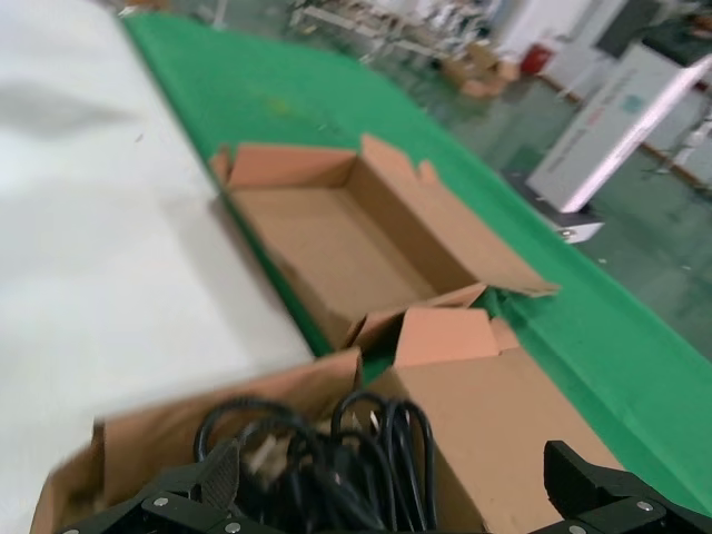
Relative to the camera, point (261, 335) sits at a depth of 0.36 m.
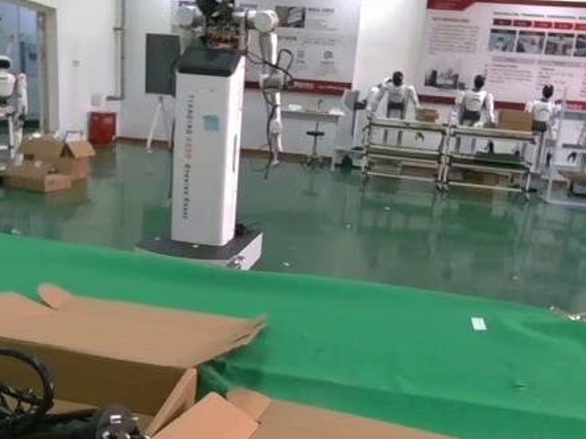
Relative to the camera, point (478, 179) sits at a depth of 5.87 m.
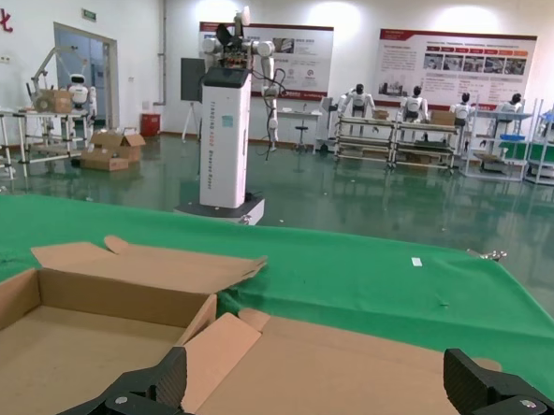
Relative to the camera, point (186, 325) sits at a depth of 0.47 m.
